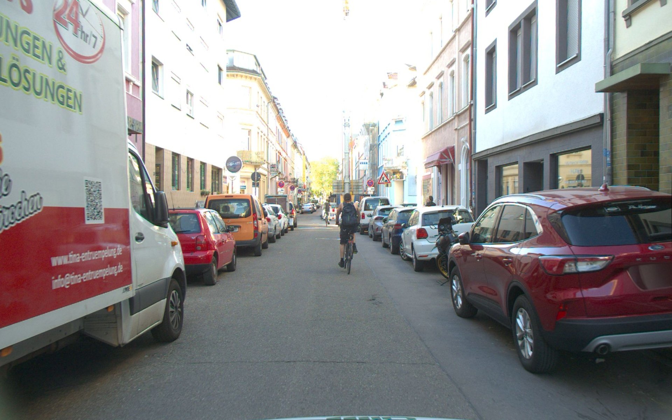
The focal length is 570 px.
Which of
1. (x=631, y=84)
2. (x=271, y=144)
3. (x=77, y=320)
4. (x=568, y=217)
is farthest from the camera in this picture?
(x=271, y=144)

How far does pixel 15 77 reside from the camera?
3.18 metres

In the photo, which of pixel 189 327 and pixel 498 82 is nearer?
pixel 189 327

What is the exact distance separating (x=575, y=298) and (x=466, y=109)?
19.2 m

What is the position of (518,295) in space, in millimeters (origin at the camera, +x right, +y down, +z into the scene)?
(1807, 863, 5779)

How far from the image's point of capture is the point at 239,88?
48.6 m

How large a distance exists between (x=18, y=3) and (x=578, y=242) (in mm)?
4376

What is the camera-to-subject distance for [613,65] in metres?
11.5

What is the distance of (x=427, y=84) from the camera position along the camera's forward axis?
3259cm

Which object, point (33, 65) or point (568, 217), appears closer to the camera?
point (33, 65)

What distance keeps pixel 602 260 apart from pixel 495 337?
2.35 m

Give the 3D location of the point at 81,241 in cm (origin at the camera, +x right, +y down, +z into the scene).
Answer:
(-180, 23, 391)

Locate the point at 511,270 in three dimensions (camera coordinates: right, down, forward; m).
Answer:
(1.78, 0.63, 5.90)

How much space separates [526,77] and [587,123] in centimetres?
472

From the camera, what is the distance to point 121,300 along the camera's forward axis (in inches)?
179

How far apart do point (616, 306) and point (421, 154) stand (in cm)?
2991

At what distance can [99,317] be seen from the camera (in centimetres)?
428

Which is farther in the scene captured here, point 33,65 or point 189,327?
point 189,327

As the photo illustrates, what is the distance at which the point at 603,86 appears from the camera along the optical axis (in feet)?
35.7

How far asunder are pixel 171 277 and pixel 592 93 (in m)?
10.1

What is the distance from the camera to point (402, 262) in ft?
50.9

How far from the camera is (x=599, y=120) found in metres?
11.7

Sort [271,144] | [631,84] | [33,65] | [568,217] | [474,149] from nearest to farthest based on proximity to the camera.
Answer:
[33,65] < [568,217] < [631,84] < [474,149] < [271,144]
